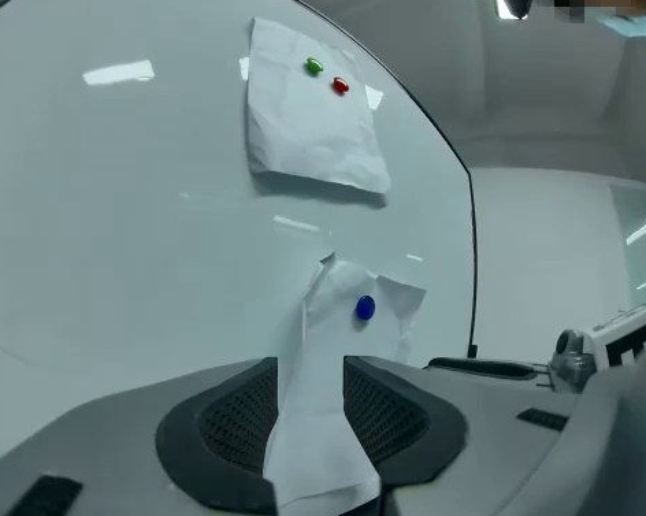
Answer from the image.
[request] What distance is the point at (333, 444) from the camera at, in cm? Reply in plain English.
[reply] Along the camera's viewing axis, the point at (333, 444) is 20.1 cm out.
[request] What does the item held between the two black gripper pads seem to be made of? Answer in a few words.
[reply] White paper
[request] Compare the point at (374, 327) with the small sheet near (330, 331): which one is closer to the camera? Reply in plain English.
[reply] Of the point at (374, 327) and the small sheet near (330, 331), the lower depth value goes to the small sheet near (330, 331).
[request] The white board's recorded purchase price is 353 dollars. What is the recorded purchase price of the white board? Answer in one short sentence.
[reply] The recorded purchase price of the white board is 353 dollars.
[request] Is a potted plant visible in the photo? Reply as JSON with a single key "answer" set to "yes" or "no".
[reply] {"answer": "no"}
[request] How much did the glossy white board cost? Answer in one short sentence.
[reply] The photo can't tell us what the board cost.
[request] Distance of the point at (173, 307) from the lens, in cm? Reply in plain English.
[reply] Relative to the camera, the point at (173, 307) sits at a depth of 13.3 cm.
